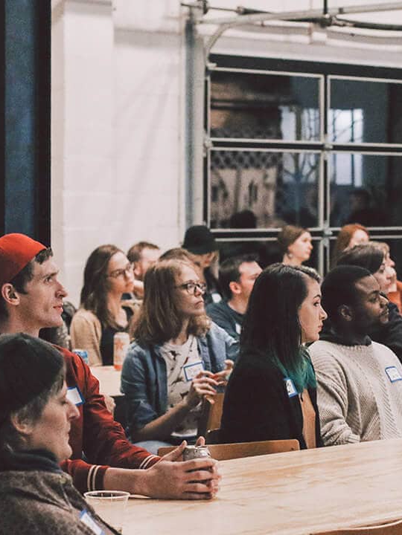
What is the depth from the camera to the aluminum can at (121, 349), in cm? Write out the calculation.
Edge pixels: (121, 332), (120, 370)
True size across the view ≈ 22.0 cm
Apparent size = √((121 - 120)² + (370 - 332)²) = 38 px
Focal length ≈ 1660 px
Depth = focal length × true size / apparent size = 1660 × 22.0 / 38 = 961.1 cm
